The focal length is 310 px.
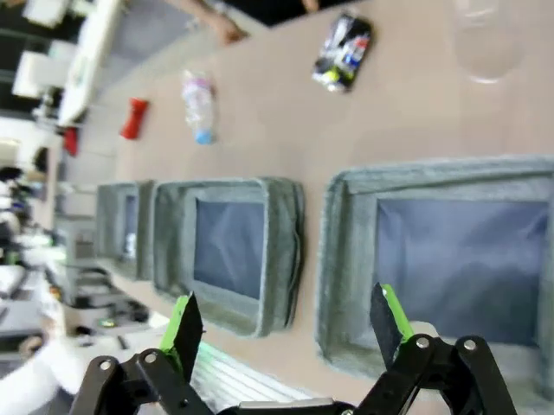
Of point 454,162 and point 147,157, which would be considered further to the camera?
point 147,157

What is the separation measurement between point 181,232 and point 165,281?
103 mm

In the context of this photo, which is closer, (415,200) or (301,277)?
(415,200)

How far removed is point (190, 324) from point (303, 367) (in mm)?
360

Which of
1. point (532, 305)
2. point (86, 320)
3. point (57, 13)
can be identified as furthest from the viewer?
point (57, 13)

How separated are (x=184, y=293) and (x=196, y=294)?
0.026 meters

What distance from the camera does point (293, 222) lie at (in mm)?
422

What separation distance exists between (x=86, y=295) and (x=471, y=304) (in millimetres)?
2476

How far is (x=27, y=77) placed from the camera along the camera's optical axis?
3.193m

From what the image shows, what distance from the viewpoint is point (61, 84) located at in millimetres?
3647

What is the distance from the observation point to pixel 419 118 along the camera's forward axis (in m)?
0.346

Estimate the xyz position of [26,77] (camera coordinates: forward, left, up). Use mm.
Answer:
(3179, 3549, 1964)

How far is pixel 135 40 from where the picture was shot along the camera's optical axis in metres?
3.496

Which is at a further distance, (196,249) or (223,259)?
(196,249)

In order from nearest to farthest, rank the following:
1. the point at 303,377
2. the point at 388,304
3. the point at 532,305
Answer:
the point at 388,304, the point at 532,305, the point at 303,377

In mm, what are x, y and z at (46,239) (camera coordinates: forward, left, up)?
(2021, 1792, -197)

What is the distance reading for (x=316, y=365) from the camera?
1.392 ft

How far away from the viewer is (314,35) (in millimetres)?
448

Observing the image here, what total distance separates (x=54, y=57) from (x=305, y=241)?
5.113 m

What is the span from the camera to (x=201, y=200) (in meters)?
0.589

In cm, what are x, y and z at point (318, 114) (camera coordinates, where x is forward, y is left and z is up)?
(44.1, -6.3, 14.6)

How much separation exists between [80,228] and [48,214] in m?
0.266

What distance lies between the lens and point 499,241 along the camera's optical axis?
27.4 centimetres
